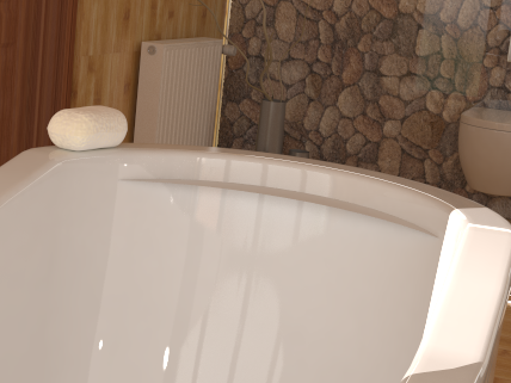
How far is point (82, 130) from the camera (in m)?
1.91
